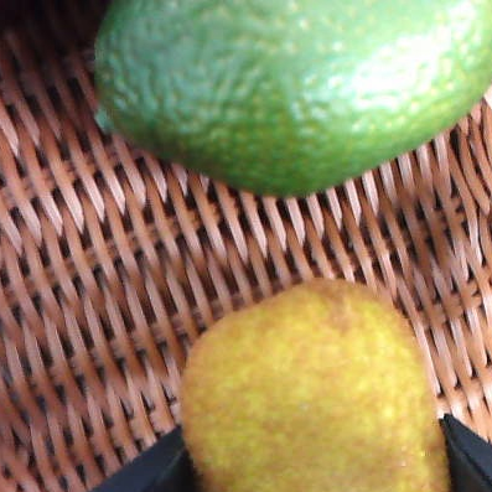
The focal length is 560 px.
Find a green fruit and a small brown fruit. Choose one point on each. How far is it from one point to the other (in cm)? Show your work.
Green fruit: at (301, 81), depth ≈ 9.5 cm
Small brown fruit: at (315, 434), depth ≈ 9.8 cm
Offset in the image plane ≈ 6.0 cm
Depth offset = 9.8 - 9.5 = 0.3 cm
Straight-line distance = √(offset in the image plane² + depth offset²) = √(6.0² + 0.3²) = 6.0 cm
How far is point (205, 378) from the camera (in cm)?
10.3
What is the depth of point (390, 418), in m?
0.102
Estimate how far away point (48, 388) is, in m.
0.141
